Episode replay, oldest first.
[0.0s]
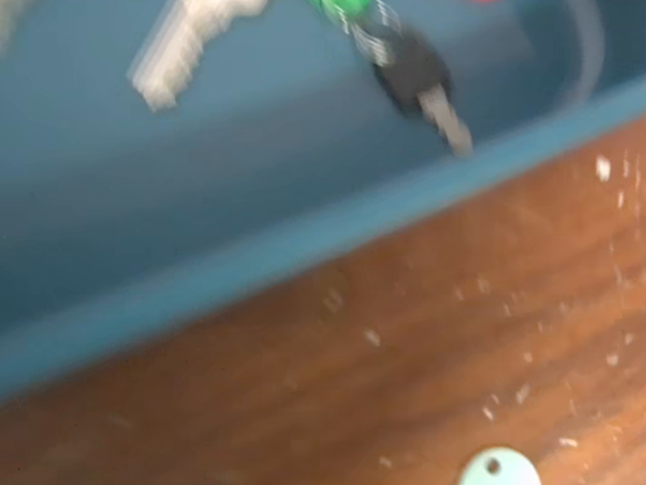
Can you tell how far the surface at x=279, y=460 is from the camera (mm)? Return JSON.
{"answer_mm": 169}
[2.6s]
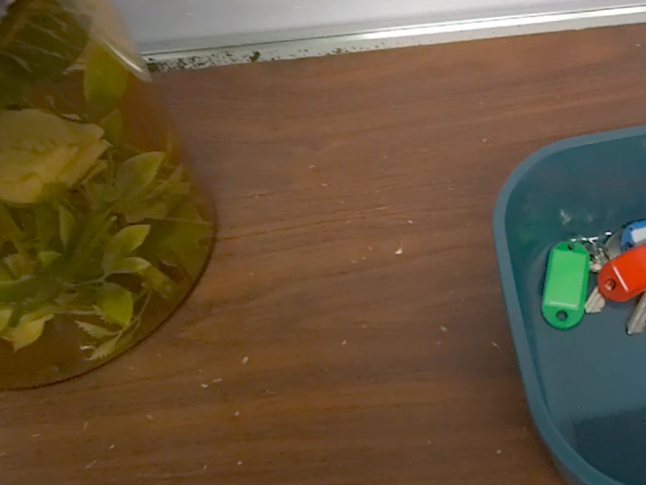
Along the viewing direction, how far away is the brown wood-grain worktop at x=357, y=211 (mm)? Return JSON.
{"answer_mm": 376}
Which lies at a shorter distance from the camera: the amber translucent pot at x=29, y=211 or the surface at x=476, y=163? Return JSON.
{"answer": "amber translucent pot at x=29, y=211"}
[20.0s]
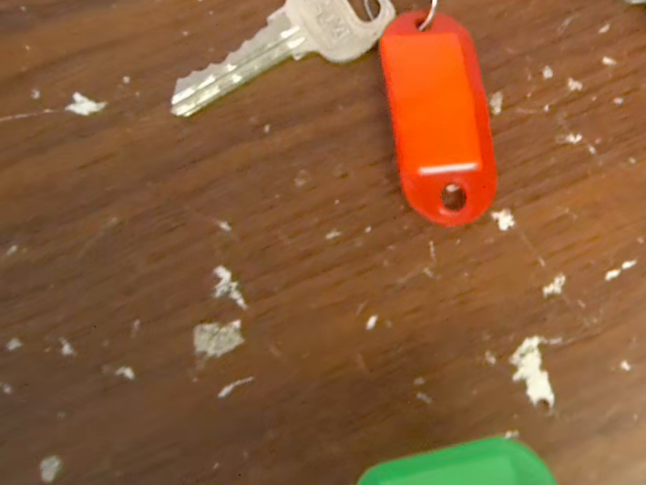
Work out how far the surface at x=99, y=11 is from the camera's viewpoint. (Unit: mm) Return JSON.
{"answer_mm": 160}
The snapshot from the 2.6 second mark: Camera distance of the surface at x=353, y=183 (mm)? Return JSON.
{"answer_mm": 390}
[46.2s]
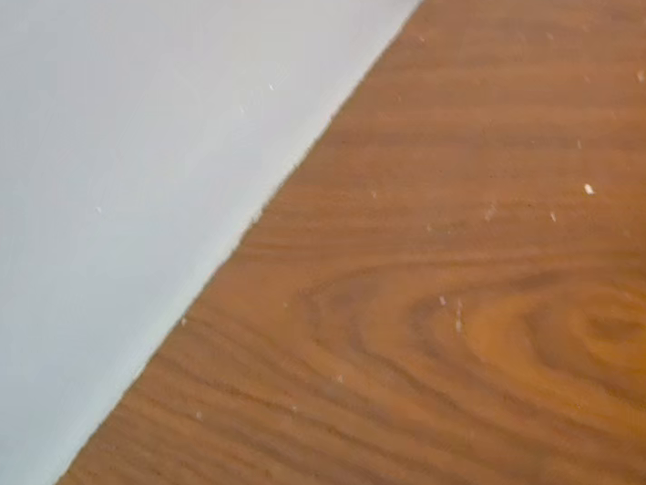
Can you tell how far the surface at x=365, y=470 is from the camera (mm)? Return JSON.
{"answer_mm": 205}
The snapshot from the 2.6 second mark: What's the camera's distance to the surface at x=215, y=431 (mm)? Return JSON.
{"answer_mm": 326}
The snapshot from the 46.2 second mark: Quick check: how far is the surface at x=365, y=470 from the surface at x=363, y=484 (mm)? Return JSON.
{"answer_mm": 4}
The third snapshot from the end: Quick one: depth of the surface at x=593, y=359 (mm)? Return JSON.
{"answer_mm": 285}
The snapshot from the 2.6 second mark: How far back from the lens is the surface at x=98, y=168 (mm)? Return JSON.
{"answer_mm": 298}
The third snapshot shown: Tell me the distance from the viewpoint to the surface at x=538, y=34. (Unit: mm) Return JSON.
{"answer_mm": 139}
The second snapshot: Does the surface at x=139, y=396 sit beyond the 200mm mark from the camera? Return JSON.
{"answer": true}
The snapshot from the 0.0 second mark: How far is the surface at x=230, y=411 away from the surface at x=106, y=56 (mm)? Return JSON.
{"answer_mm": 94}
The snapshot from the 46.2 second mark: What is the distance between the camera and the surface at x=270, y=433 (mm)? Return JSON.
{"answer_mm": 236}
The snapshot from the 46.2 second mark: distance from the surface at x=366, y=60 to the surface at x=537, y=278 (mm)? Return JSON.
{"answer_mm": 278}
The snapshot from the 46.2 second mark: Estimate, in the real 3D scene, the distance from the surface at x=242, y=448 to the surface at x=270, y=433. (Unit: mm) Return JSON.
{"answer_mm": 10}
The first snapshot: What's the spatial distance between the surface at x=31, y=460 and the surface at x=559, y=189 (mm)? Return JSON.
{"answer_mm": 146}
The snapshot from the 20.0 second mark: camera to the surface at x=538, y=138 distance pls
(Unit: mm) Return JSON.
{"answer_mm": 137}
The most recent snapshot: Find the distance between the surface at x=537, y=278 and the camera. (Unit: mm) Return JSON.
{"answer_mm": 214}
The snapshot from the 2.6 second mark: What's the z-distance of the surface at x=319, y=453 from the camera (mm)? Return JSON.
{"answer_mm": 306}
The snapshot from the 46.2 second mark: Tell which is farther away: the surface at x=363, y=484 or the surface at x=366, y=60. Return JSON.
{"answer": "surface at x=366, y=60"}
